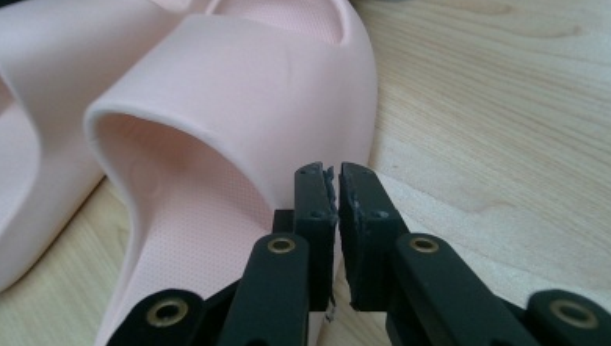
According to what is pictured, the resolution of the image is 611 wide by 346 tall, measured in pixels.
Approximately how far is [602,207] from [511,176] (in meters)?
0.034

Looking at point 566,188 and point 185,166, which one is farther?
point 185,166

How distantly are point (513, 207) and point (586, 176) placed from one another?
32mm

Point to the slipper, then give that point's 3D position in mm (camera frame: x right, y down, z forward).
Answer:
[232, 86], at (-22, -26, 104)

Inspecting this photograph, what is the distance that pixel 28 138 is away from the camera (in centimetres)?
20.5

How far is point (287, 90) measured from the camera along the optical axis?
0.383 feet

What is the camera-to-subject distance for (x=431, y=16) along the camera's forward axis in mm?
192

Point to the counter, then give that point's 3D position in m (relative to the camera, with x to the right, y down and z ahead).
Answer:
(505,110), at (0.094, -0.030, 0.160)

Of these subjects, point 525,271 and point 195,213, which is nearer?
point 525,271

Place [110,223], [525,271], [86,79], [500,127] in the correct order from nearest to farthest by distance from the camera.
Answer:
1. [525,271]
2. [500,127]
3. [86,79]
4. [110,223]

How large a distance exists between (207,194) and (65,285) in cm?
10.2

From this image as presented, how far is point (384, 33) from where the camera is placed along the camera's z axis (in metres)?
0.196

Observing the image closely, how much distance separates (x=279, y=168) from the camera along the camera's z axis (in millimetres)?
102

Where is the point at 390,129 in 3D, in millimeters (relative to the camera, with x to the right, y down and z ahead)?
(43, -22, 173)

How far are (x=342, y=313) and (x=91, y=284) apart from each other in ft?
0.459

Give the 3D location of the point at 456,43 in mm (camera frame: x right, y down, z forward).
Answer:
(81, -70, 181)

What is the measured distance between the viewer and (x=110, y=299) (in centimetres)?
17.9

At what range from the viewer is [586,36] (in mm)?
163

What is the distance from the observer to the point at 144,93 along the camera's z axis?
0.095 metres
